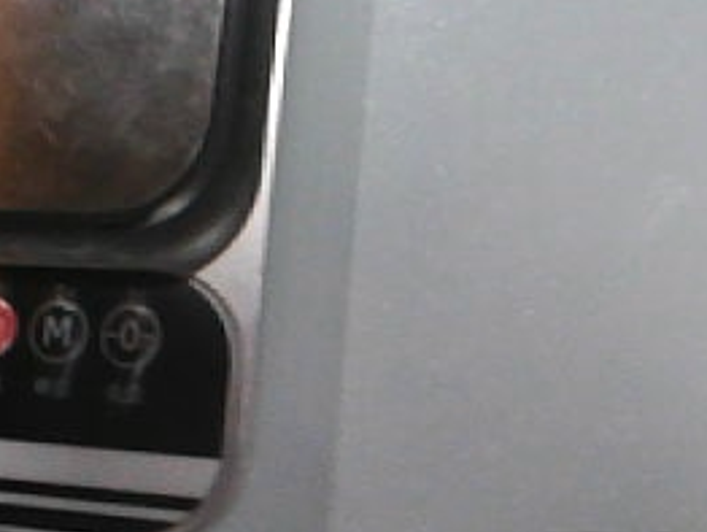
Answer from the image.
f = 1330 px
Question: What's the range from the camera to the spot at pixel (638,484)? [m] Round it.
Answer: Maybe 0.24 metres.

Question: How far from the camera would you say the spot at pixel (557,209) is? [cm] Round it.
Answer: Roughly 26 centimetres.

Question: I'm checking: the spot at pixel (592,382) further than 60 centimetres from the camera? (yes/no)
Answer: No

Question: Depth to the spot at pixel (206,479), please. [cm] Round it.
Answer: It's about 23 centimetres away.

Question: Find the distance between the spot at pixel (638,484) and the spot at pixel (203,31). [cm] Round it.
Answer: About 11 centimetres apart.

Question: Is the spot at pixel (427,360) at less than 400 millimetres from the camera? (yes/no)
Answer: Yes

